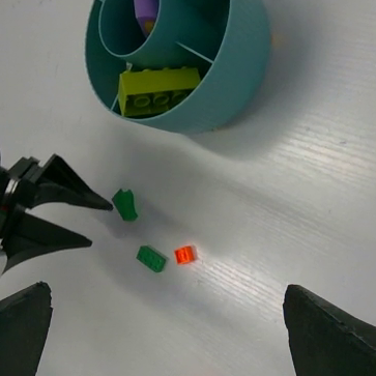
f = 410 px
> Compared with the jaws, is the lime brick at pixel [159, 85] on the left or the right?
left
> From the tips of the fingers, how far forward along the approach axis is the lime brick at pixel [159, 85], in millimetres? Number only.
213
